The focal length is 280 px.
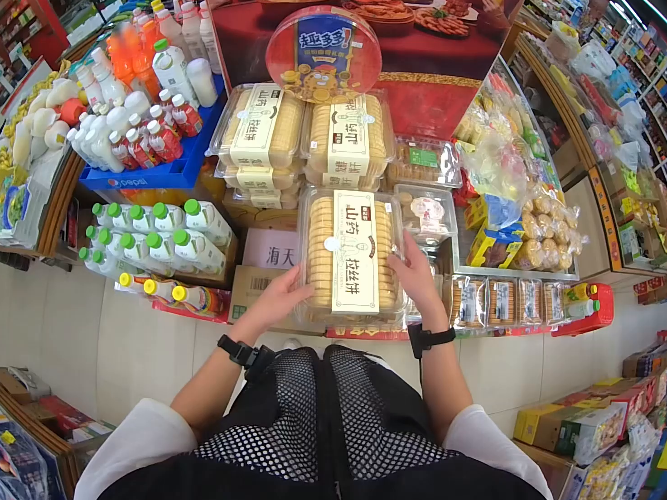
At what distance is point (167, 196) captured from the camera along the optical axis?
0.817 metres

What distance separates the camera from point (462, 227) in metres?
0.917

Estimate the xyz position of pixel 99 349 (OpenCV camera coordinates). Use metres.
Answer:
(-1.556, 0.679, 1.282)

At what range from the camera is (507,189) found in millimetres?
707

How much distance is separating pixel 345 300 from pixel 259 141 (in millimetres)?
372

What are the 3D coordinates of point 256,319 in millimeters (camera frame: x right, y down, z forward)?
(-122, 111, 425)

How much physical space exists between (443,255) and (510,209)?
0.882 ft

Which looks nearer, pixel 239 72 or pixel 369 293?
pixel 369 293

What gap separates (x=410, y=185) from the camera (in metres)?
0.827

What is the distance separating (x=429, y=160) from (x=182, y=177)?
2.320ft

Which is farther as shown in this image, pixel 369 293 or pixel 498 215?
pixel 498 215

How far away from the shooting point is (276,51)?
46.5 cm

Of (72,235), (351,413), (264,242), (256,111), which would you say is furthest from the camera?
(72,235)

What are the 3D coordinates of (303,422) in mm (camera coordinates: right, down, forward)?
(-32, 208, 289)

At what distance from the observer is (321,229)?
54.1 cm

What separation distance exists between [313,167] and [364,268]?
10.04 inches

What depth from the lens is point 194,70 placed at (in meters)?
0.575

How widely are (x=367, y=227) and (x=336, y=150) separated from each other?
6.61 inches

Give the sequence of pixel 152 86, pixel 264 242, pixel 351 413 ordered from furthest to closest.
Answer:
pixel 264 242, pixel 152 86, pixel 351 413

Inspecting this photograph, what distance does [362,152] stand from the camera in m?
0.544

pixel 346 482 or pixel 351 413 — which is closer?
pixel 346 482

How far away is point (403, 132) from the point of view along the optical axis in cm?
81.9

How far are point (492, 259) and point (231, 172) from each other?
32.44 inches
